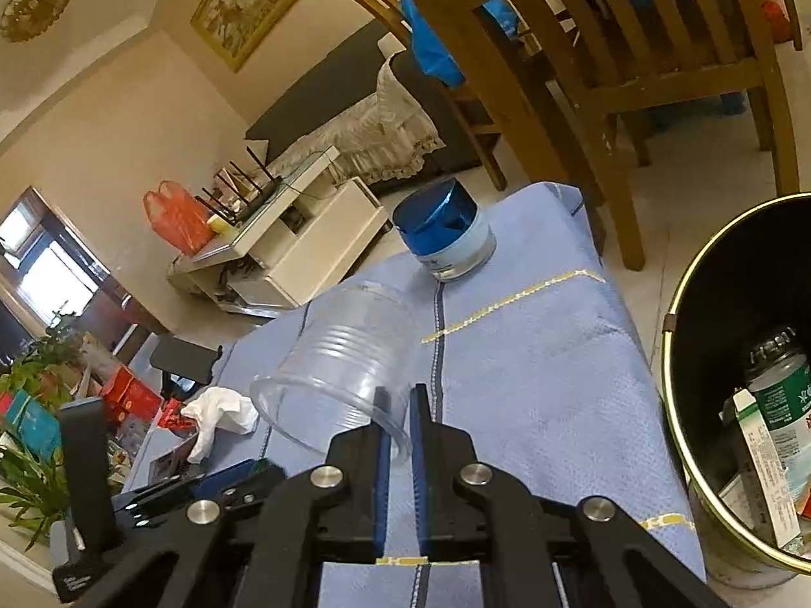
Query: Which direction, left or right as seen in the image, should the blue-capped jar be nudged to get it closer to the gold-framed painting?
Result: left
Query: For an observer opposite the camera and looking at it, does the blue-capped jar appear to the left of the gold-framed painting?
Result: yes
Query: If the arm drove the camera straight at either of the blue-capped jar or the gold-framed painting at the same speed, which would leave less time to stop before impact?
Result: the blue-capped jar
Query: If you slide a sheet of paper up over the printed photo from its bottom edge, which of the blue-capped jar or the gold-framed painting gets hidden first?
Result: the blue-capped jar
